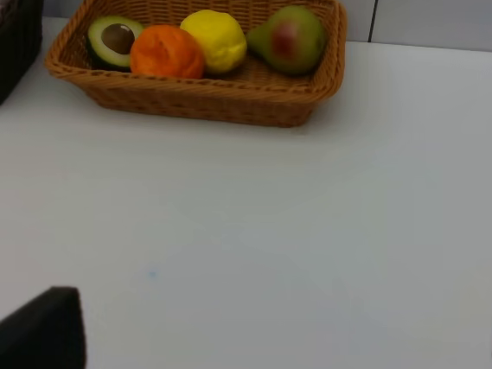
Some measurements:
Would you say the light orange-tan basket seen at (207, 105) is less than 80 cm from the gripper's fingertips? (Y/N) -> Y
